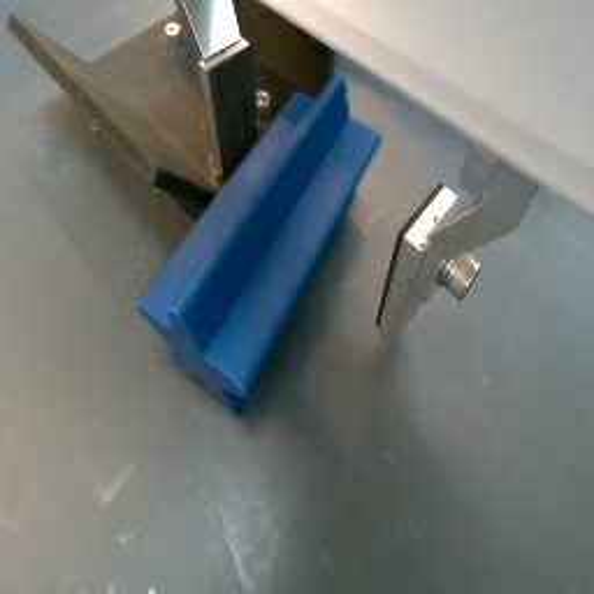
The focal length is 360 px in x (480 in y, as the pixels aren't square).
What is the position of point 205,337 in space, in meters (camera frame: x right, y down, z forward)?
(-0.025, 0.009, 0.107)

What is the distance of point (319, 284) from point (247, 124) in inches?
2.42

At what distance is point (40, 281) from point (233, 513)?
0.11 meters

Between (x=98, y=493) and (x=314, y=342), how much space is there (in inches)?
3.28

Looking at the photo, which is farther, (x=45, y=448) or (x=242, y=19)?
(x=242, y=19)

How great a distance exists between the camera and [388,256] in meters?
0.16

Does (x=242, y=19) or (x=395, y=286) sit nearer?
(x=395, y=286)

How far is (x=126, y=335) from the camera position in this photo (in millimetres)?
142

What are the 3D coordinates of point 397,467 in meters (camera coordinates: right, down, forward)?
(0.036, 0.043, 0.121)

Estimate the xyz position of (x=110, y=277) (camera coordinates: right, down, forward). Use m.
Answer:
(-0.077, -0.006, 0.153)

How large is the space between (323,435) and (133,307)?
0.09 m

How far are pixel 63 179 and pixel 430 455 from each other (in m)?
0.19

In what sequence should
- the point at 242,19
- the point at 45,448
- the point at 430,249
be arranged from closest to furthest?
1. the point at 430,249
2. the point at 45,448
3. the point at 242,19

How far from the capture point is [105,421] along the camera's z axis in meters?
0.13

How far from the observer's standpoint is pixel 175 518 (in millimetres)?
114

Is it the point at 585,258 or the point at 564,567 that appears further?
the point at 585,258

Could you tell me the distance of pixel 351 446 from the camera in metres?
0.12

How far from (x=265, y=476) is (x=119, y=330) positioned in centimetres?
7.2

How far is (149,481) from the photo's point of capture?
0.12 meters

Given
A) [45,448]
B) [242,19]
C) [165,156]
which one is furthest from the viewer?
[242,19]

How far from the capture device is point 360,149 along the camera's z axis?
0.15 meters

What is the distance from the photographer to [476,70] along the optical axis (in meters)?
0.07

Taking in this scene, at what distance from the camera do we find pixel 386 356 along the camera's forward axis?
0.14 meters
